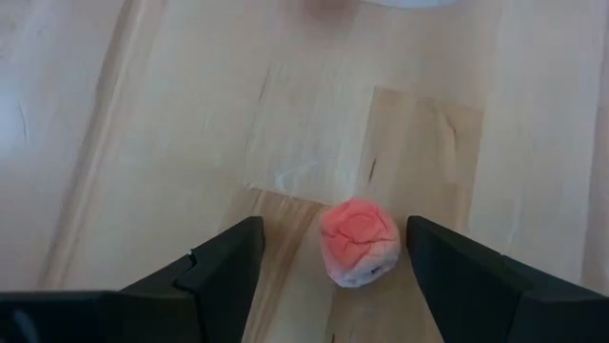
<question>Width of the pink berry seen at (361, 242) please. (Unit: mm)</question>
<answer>24 millimetres</answer>
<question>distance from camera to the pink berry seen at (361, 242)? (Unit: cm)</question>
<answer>9.0 centimetres</answer>
